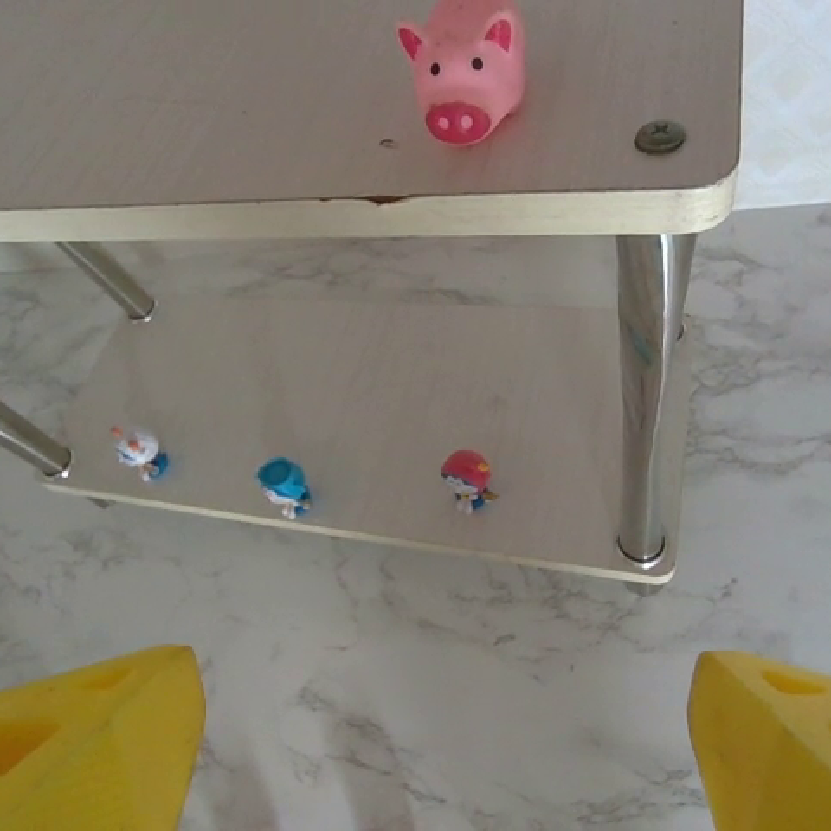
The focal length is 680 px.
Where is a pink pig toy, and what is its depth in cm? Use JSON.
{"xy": [466, 56], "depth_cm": 17.5}
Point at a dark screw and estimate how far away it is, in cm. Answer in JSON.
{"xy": [662, 137], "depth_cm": 17.3}
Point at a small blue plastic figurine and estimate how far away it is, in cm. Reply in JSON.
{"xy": [281, 476], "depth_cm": 44.4}
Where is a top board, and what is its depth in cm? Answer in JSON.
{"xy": [70, 120], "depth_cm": 25.9}
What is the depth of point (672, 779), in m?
0.40
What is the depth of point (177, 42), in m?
0.27
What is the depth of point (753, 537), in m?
0.46
